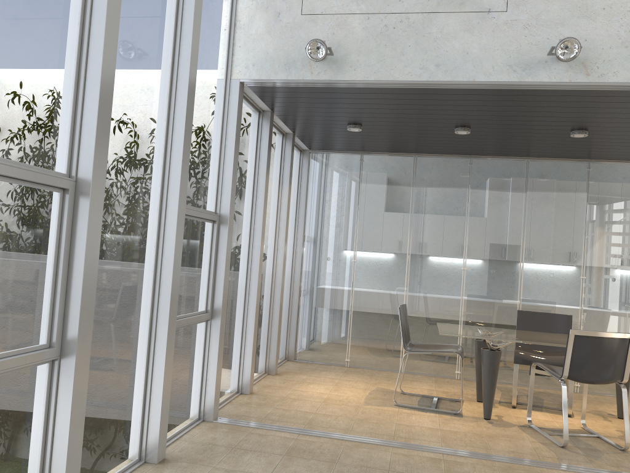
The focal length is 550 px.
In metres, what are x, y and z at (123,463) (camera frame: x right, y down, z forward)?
(-1.11, 1.32, 3.17)

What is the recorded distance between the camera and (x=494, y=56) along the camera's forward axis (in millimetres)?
3971

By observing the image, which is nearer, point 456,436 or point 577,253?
point 456,436

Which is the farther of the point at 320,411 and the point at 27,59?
the point at 320,411

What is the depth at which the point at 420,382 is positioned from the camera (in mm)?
6236

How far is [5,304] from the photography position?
2189mm

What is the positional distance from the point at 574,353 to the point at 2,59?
4195mm

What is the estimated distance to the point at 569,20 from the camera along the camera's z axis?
389 centimetres

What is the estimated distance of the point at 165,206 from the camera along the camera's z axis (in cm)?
341

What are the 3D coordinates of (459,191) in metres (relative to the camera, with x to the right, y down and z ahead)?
(1.76, -0.54, 6.64)

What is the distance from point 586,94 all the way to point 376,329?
12.1 ft

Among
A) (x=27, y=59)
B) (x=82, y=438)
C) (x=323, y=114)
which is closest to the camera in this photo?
(x=27, y=59)

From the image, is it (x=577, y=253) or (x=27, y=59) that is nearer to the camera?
(x=27, y=59)

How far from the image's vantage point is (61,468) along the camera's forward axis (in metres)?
2.46

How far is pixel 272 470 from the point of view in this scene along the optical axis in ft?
11.1

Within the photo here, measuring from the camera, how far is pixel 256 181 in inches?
205

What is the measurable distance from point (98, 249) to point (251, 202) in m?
2.67

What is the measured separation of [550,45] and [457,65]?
0.66m

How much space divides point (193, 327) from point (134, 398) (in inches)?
33.8

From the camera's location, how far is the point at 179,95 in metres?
3.44

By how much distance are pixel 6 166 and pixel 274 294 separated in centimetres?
415

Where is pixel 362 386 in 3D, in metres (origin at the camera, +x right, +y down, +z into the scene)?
(0.51, 1.60, 5.81)

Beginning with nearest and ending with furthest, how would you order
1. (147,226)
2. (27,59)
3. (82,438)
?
(27,59) < (82,438) < (147,226)
